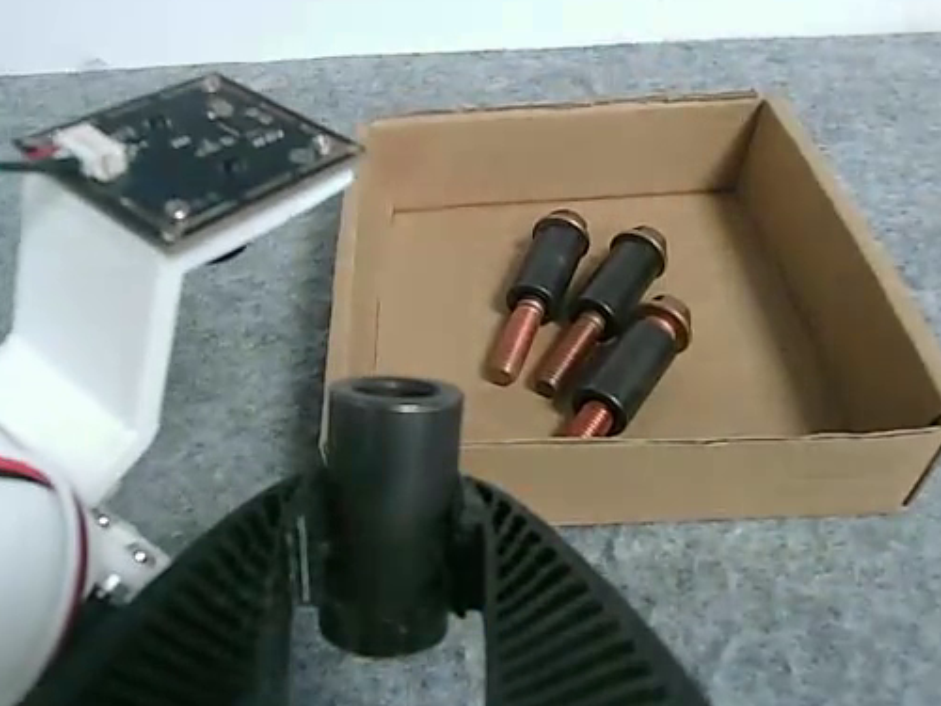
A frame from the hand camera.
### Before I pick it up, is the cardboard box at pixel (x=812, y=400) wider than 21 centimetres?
No

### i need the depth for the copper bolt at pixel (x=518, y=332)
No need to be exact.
It's roughly 28 centimetres from the lens.

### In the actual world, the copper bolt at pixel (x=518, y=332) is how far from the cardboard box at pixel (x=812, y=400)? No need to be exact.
Straight line: 9 centimetres.

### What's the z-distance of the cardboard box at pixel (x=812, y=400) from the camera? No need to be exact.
Somewhere near 26 centimetres.

